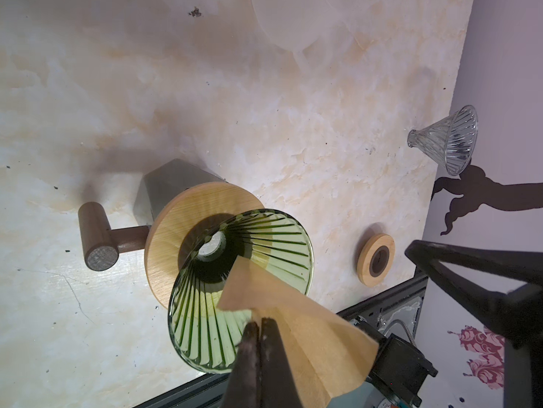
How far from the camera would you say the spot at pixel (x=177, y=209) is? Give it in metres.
That's 0.16 m.

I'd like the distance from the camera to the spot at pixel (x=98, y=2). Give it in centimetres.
Maybe 19 cm.

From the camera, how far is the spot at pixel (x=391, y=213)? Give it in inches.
Depth: 21 in.

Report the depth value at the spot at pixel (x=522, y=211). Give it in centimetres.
Approximately 54 cm.

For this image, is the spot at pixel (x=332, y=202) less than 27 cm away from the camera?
No.

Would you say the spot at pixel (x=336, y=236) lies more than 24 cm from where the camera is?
Yes.

